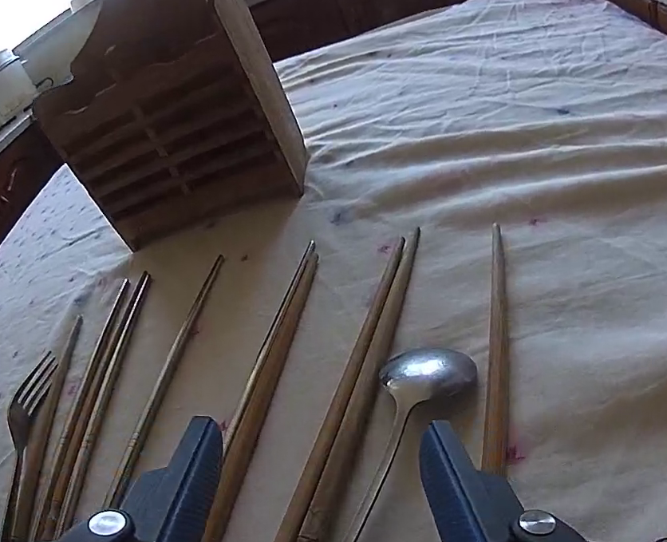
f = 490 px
The z-distance from the camera to the spot at pixel (51, 328) is 307 mm.
In terms of distance to the camera, between the spot at pixel (404, 21) and the spot at pixel (337, 437) the larger belongs to the spot at pixel (404, 21).
The distance from the spot at pixel (399, 168) to the spot at pixel (595, 518) is 225 mm.
Seen from the camera, the spot at pixel (595, 518) lies at a depth of 114 mm.
Relative to the camera, the spot at pixel (552, 500) sits at a depth of 124 mm.
